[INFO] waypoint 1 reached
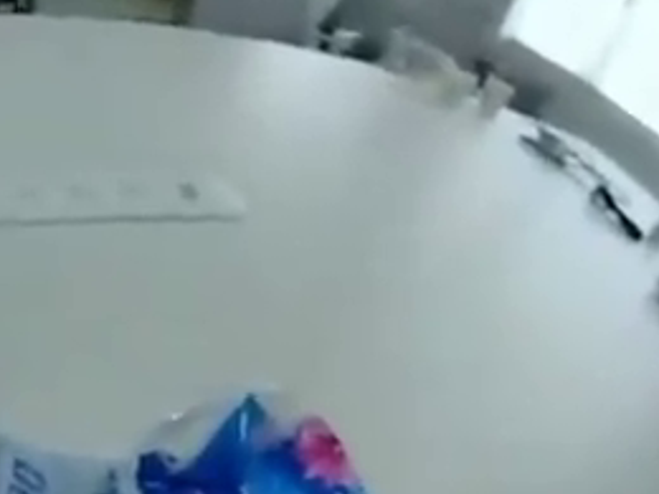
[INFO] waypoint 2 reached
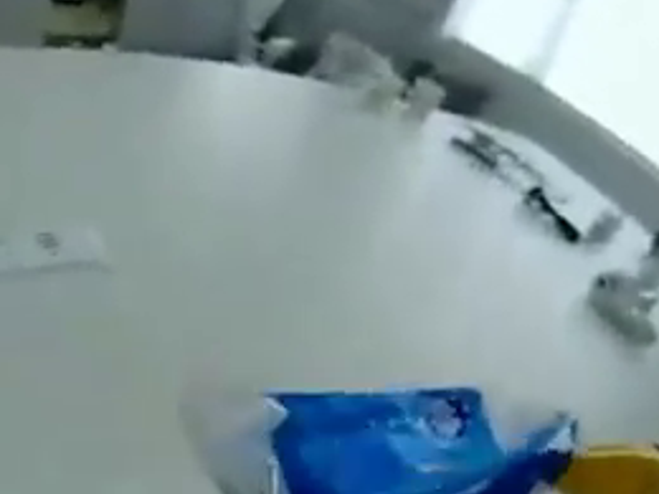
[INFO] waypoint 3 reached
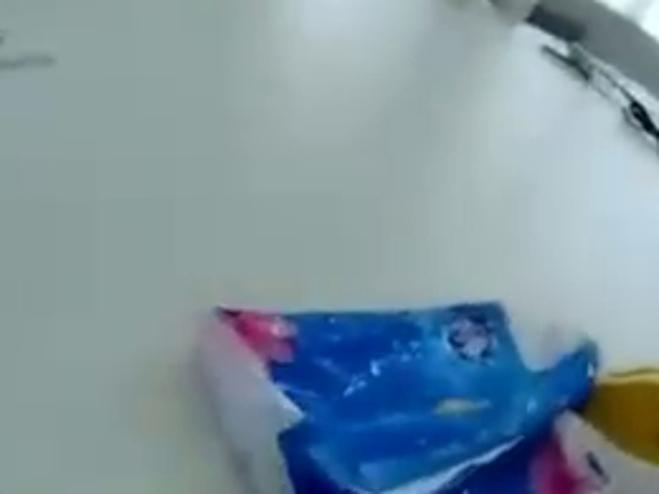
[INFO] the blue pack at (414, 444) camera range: 133 millimeters
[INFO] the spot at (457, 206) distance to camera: 285 millimeters
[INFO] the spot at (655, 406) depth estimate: 153 millimeters
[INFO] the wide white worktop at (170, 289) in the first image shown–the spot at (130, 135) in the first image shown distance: 215 millimeters
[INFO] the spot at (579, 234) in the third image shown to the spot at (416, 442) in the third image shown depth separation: 195 millimeters
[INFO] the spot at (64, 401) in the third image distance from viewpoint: 128 millimeters
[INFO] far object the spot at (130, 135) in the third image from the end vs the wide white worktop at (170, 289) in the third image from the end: the spot at (130, 135) in the third image from the end
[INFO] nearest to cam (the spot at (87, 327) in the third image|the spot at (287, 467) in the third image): the spot at (287, 467) in the third image
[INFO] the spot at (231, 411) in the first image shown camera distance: 203 millimeters
